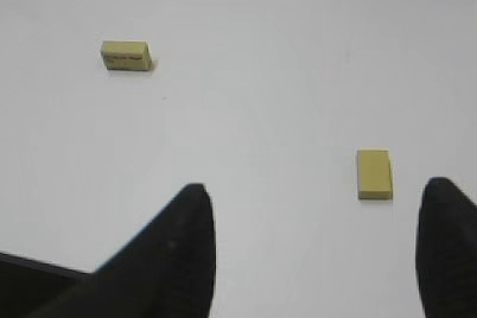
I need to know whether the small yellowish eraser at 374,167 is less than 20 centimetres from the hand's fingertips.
Nope.
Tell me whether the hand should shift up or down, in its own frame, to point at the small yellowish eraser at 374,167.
Down.
